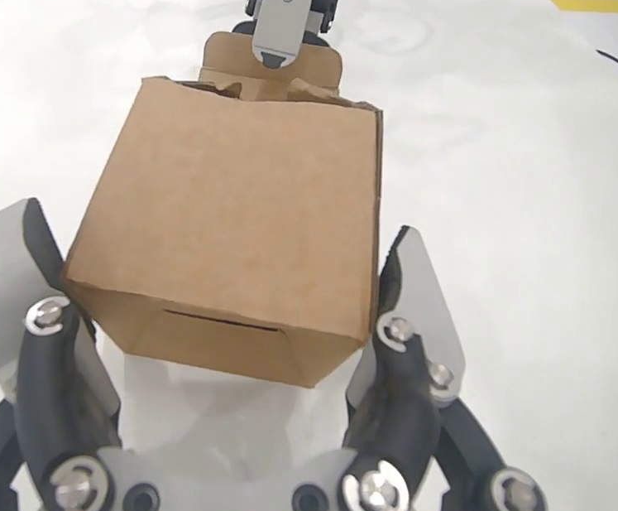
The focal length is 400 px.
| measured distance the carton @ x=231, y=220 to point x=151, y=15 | 26.5 cm |
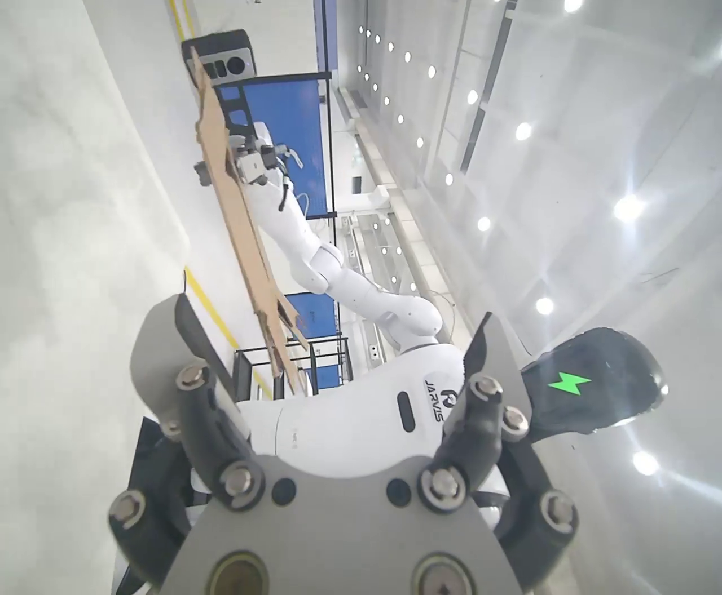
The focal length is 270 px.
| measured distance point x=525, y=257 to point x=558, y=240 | 46.3 cm |
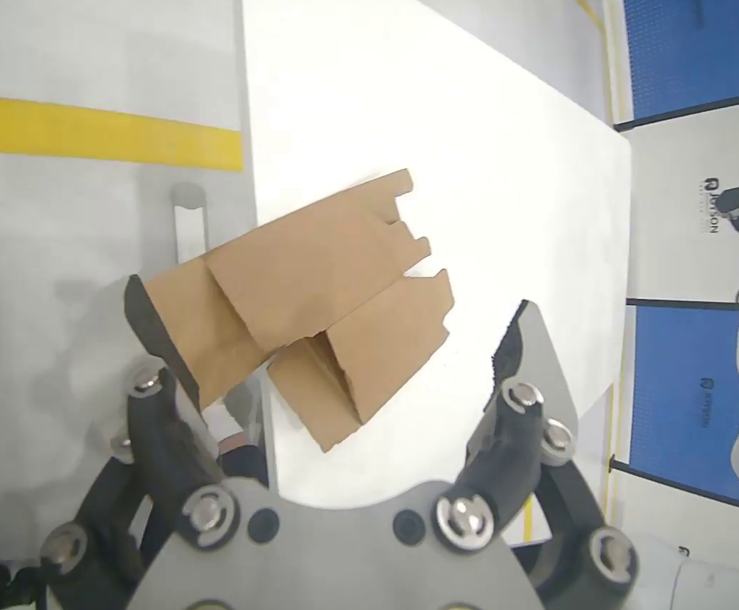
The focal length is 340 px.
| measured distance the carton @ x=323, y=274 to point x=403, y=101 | 17.2 cm |
